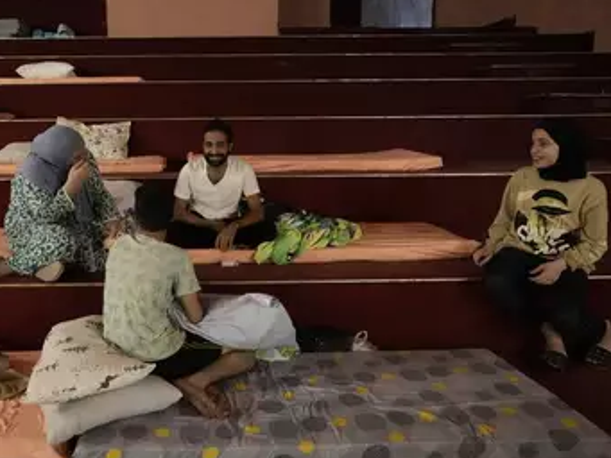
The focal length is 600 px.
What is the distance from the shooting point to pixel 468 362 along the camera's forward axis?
2044mm

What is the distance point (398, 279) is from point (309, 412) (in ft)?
2.34

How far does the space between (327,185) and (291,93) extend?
117 cm

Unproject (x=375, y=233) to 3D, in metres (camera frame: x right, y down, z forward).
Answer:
(0.29, 0.02, 2.67)

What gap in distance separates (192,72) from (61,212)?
95.7 inches

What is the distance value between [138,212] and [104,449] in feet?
4.20

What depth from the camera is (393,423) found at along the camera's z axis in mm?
1591

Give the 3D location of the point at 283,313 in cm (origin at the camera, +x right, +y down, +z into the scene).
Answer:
(-7, 26, 183)

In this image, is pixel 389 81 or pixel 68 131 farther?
pixel 389 81

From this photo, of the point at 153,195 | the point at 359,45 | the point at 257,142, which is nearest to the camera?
the point at 153,195

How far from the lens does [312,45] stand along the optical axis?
196 inches

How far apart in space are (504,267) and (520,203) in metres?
0.24

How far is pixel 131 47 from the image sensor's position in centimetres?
466

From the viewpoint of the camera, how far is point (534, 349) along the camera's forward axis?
7.56ft

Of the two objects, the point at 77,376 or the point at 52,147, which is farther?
the point at 52,147

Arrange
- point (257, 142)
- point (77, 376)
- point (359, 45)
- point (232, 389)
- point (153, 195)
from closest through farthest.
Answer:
point (77, 376) → point (232, 389) → point (153, 195) → point (257, 142) → point (359, 45)

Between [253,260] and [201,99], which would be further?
[201,99]

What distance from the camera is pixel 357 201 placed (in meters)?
2.88

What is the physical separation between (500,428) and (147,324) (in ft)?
3.05

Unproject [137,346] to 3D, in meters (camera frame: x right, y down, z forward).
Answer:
(-0.46, 0.32, 1.58)

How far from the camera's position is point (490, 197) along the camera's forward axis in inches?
118

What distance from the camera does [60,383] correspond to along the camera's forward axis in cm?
143

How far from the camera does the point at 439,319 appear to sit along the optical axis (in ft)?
7.38
